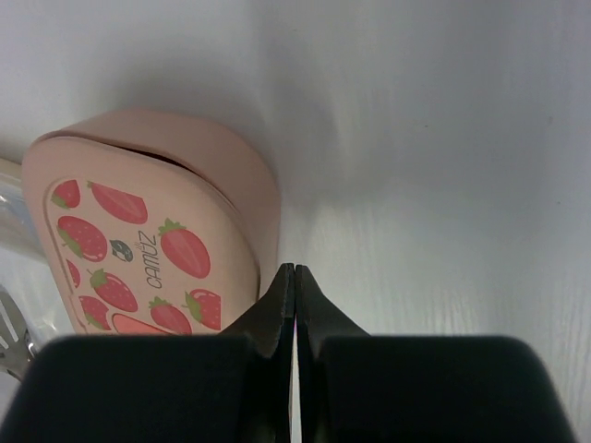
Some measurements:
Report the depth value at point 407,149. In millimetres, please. 141
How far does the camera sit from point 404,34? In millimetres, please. 121
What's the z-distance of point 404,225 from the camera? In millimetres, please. 160
